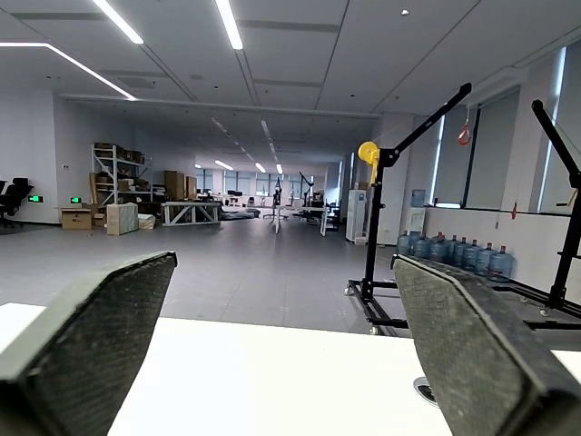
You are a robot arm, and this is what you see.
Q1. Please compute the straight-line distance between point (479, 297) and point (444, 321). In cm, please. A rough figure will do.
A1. Roughly 1 centimetre.

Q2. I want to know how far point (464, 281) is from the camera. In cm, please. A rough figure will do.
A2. I'd estimate 7 centimetres.

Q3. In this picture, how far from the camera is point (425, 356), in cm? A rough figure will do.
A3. Point (425, 356) sits about 8 centimetres away.

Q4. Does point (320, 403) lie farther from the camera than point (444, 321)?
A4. yes

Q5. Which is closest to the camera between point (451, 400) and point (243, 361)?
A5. Point (451, 400), I think.

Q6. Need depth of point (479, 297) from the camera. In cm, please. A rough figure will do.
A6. Roughly 6 centimetres from the viewpoint.

